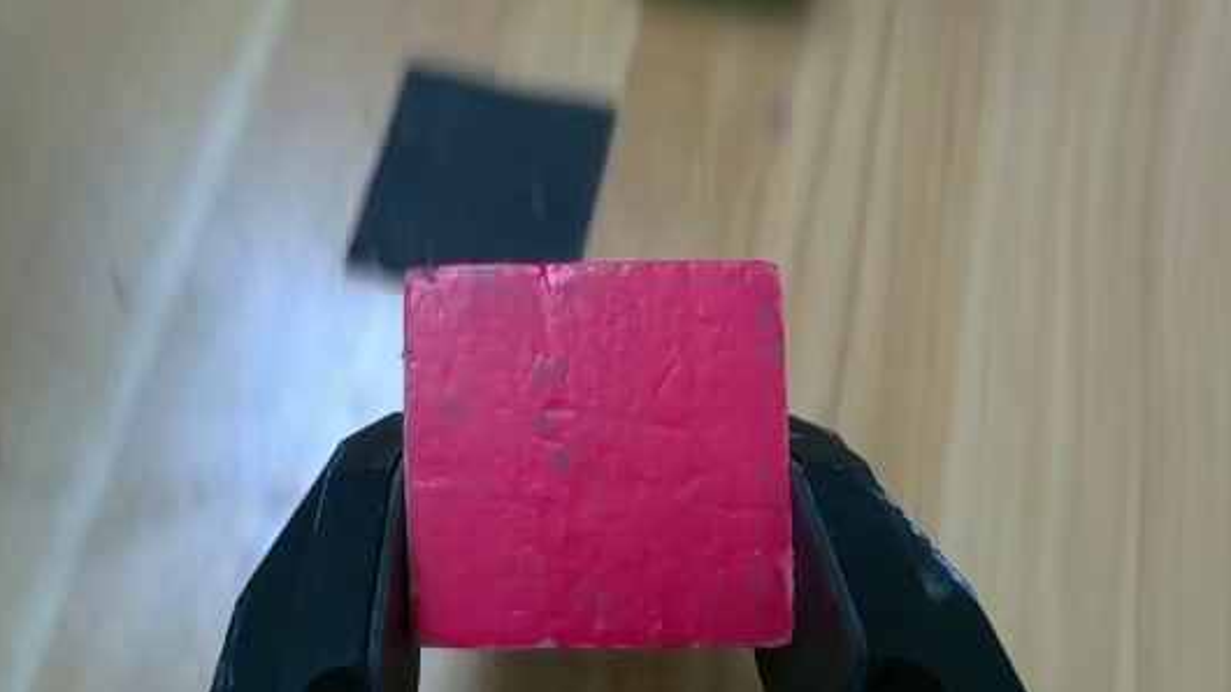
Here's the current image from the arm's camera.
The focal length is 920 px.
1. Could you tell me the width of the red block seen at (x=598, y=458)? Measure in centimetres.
4.2 centimetres
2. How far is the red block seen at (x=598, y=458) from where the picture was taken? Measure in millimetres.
99 millimetres
